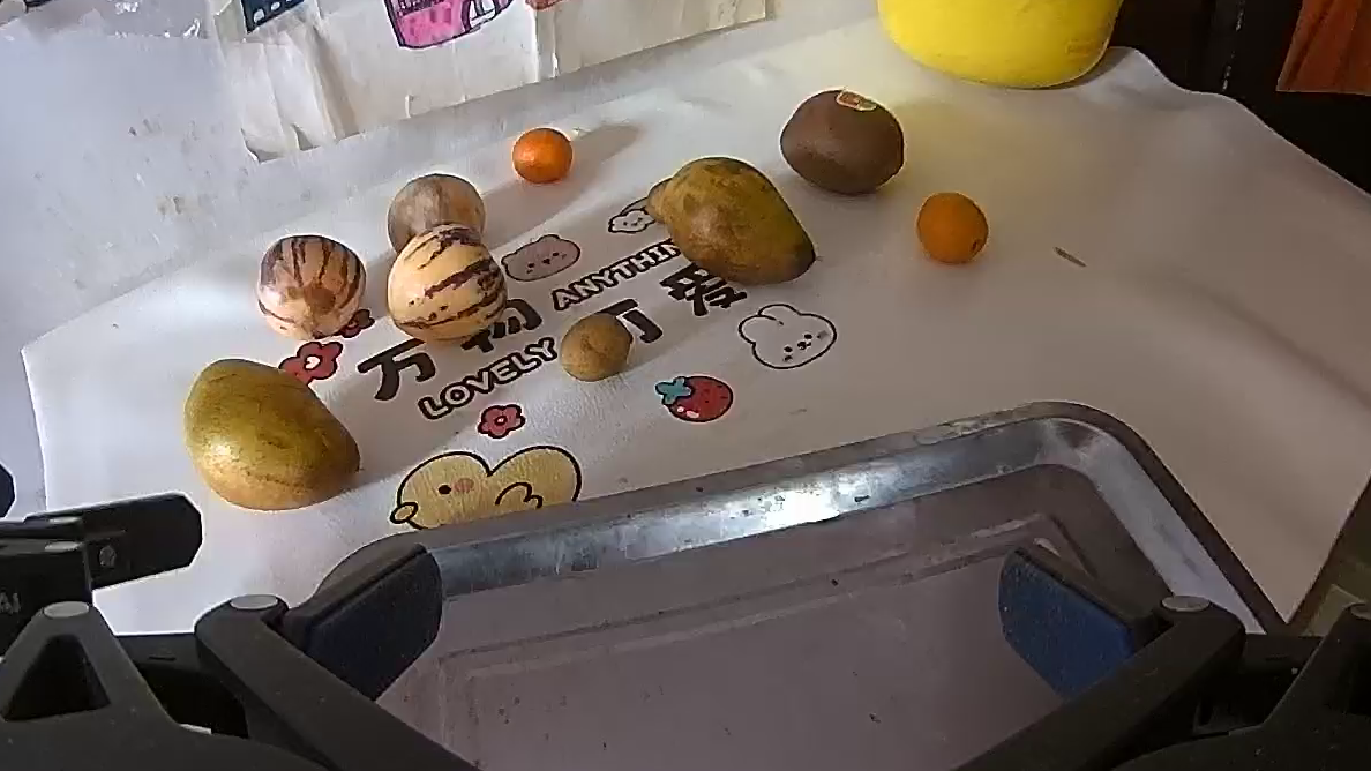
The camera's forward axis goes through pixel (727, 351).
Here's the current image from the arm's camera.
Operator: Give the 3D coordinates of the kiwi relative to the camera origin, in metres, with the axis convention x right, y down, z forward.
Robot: 0.064, -0.106, 0.435
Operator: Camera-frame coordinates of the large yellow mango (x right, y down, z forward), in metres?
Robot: -0.162, 0.033, 0.277
